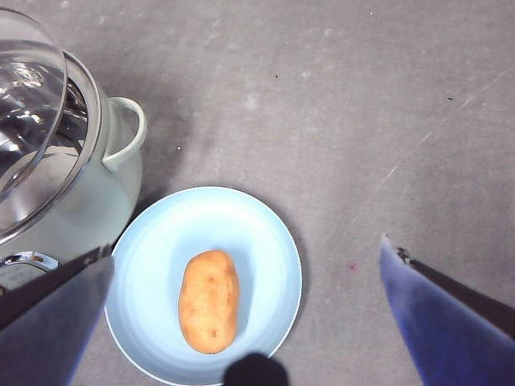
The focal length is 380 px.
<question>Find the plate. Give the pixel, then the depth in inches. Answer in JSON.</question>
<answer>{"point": [153, 284], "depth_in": 16.1}</answer>
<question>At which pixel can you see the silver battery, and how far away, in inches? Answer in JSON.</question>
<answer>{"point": null, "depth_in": null}</answer>
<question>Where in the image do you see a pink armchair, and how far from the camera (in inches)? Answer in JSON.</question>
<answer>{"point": null, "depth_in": null}</answer>
